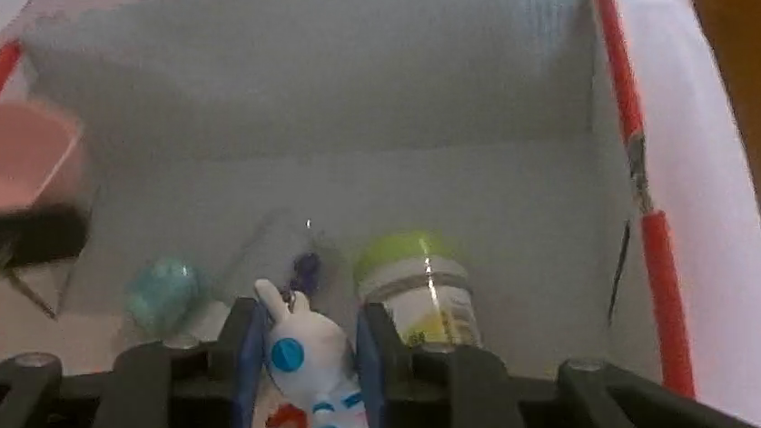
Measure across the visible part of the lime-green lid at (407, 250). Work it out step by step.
True size ≈ 3.5 cm
Edge pixels: (355, 264), (443, 241)
Size in the image = √((443 − 355)² + (264 − 241)²) = 91 px
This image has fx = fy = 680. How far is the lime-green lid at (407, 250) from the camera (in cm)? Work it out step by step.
Distance = focal length × true size ÷ size in the image = 680 × 3.5 ÷ 91 = 26.2 cm
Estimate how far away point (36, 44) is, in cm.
31.6
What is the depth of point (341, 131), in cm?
33.4
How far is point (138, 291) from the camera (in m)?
0.30
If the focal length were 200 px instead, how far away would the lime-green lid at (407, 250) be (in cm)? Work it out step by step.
Distance = focal length × true size ÷ size in the image = 200 × 3.5 ÷ 91 = 7.7 cm
